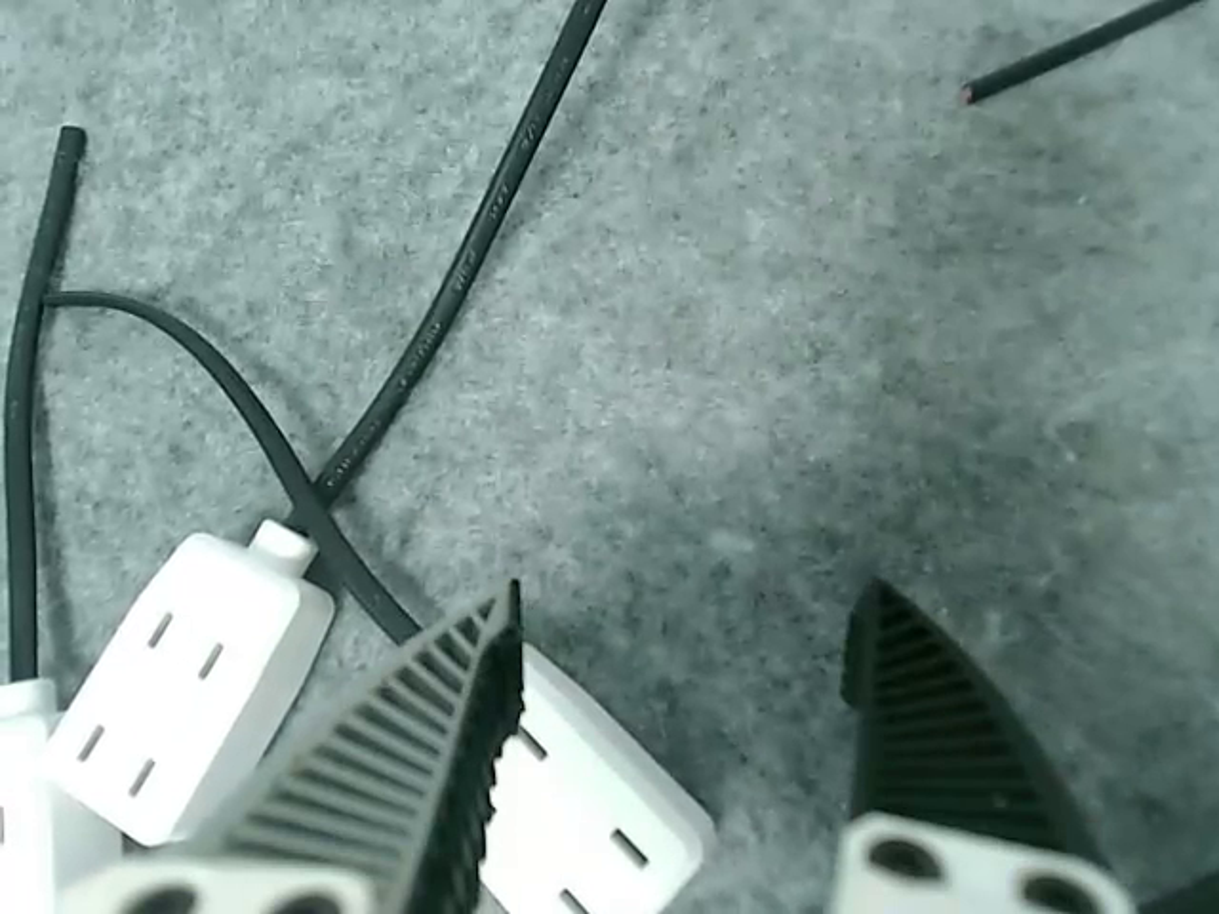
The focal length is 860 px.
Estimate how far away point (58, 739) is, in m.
0.15
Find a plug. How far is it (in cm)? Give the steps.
Pixel: (179, 709)
Opposite edges: (118, 627), (277, 725)
Size in pixels = √((277 - 118)² + (725 - 627)²) = 187 px
Actual size ≈ 3.3 cm
Depth = focal length × actual size / size in pixels = 860 × 3.3 / 187 = 15.2 cm
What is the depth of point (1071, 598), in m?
0.14
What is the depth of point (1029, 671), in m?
0.14
